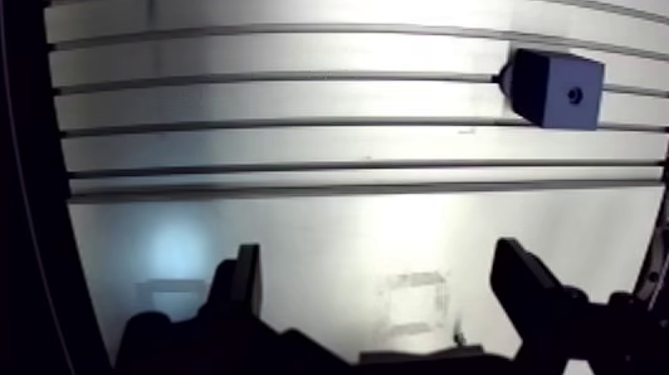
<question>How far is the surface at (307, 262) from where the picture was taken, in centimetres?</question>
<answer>55.7 centimetres</answer>
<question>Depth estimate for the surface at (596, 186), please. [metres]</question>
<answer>0.574 metres</answer>
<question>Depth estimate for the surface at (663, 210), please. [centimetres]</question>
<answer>60.5 centimetres</answer>
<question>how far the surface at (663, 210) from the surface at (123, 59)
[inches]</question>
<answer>29.5 inches</answer>
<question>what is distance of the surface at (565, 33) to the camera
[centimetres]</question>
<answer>49.6 centimetres</answer>
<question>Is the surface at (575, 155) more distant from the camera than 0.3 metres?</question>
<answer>yes</answer>
